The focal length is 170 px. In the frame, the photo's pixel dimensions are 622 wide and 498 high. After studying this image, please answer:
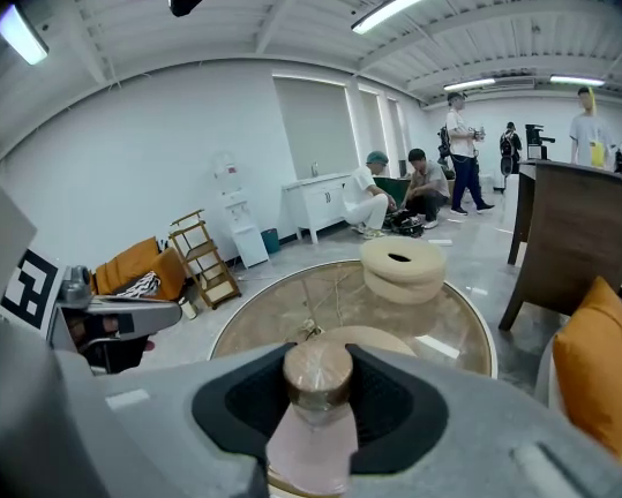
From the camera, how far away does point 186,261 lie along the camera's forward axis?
1.127m

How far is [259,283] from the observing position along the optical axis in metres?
1.542

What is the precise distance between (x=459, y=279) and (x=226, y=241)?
232.9cm

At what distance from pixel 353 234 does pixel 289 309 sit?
1722mm

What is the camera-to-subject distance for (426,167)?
5.504ft

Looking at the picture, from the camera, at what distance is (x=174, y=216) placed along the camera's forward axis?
1.687 m

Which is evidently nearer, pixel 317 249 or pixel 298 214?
pixel 317 249

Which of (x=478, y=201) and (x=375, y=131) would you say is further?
(x=375, y=131)

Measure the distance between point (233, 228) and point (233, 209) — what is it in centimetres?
20.4

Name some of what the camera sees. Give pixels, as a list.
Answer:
- pinkish glass jar [307, 443]

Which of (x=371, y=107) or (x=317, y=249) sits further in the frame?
(x=371, y=107)

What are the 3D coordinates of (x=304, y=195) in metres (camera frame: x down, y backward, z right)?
(-0.617, -1.965, -0.083)

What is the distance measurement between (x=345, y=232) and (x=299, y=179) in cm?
101.7

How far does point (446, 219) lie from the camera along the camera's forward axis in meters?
1.940

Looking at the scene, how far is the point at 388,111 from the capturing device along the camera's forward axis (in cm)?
312.2

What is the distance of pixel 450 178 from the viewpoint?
8.128ft

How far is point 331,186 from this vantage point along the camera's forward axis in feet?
6.988

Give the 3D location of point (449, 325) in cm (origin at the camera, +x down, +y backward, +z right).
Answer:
(18.1, -32.0, 32.9)
